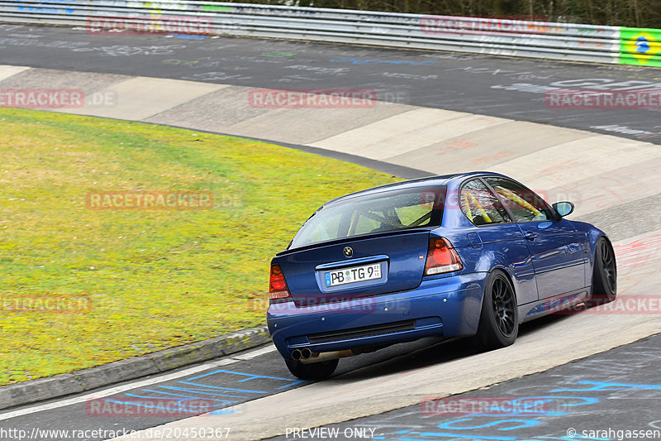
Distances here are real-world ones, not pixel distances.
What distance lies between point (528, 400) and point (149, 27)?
58146mm

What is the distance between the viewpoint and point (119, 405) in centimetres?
1370

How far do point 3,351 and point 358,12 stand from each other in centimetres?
4414

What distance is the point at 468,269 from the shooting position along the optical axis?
539 inches

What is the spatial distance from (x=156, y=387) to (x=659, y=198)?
1357 cm

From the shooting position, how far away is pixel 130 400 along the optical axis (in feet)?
45.8

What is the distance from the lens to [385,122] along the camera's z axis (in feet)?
134

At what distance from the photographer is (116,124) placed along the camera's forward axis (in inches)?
1682

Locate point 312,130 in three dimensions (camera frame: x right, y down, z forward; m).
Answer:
(-0.40, -2.03, 41.87)

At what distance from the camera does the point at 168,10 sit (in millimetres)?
67500

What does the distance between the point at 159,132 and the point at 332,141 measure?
12.5 feet

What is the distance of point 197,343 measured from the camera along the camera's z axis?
654 inches

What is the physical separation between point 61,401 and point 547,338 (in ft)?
12.6

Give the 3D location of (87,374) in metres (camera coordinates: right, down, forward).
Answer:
(-1.99, 1.25, 15.15)

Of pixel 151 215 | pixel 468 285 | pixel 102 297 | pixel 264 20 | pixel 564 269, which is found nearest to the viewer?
pixel 468 285

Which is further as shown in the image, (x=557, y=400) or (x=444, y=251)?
(x=444, y=251)

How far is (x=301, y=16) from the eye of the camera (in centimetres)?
6162

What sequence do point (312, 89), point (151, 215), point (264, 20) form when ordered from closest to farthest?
point (151, 215) → point (312, 89) → point (264, 20)

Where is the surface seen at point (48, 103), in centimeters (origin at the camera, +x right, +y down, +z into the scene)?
(-752, -310, 4947)

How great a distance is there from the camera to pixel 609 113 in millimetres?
38312

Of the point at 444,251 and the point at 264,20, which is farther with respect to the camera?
the point at 264,20

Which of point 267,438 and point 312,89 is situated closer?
point 267,438

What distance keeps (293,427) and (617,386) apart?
77.6 inches
